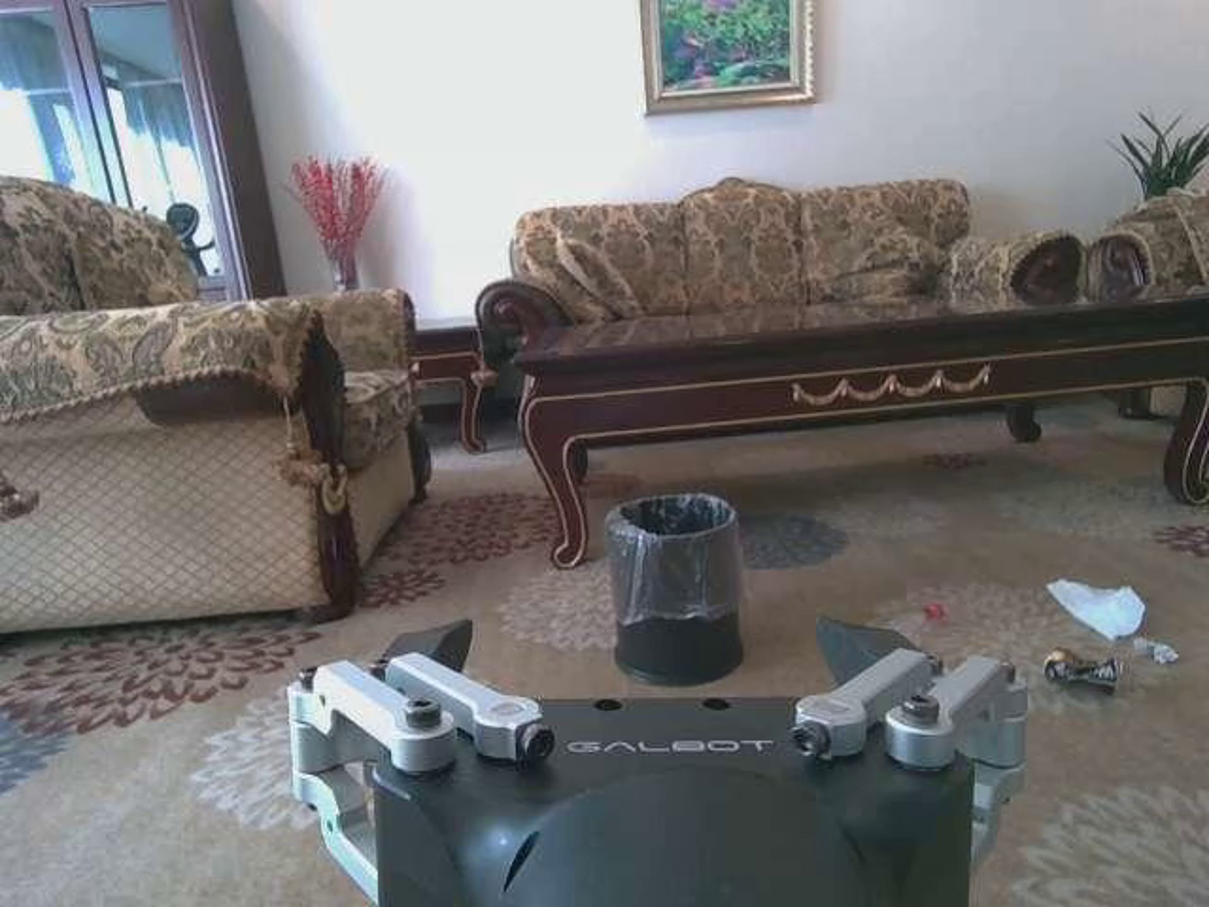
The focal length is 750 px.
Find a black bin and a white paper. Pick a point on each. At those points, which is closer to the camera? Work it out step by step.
Black bin: pixel (673, 547), depth ≈ 114.7 cm
White paper: pixel (1115, 613), depth ≈ 126.4 cm
Compare the depths: 114.7 < 126.4
Answer: black bin
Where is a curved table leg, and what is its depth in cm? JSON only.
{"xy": [1030, 435], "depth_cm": 245.6}
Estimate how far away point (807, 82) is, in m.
3.405
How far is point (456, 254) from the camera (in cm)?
355.1
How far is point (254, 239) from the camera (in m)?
3.248
